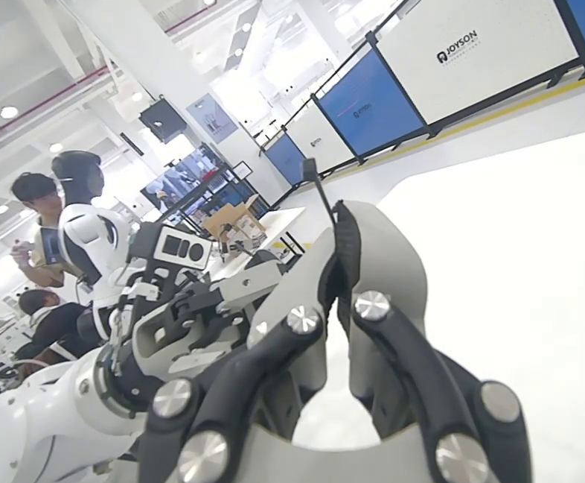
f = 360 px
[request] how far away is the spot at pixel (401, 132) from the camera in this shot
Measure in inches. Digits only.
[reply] 118.1
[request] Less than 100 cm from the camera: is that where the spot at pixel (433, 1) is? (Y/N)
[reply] N
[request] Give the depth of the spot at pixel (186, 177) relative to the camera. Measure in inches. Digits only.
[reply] 184.0
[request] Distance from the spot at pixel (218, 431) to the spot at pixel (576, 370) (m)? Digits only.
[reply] 0.247
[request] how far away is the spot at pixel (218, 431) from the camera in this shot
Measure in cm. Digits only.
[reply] 6.4
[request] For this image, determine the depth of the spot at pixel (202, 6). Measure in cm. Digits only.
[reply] 623.2
